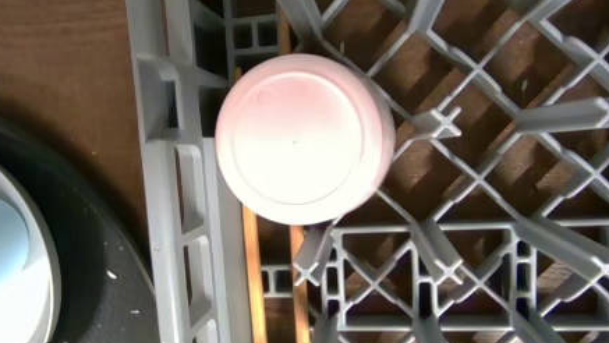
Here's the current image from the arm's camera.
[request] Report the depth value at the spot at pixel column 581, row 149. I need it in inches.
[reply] I'd say 9.3 inches.
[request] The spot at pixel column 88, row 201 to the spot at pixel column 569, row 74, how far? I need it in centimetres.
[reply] Close to 27.5 centimetres.
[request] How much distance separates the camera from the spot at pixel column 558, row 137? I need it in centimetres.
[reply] Approximately 23.7 centimetres.
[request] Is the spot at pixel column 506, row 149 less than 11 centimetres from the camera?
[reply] no
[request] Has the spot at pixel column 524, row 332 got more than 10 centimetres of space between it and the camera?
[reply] yes
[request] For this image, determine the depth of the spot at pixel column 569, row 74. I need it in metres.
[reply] Somewhere near 0.230 metres.
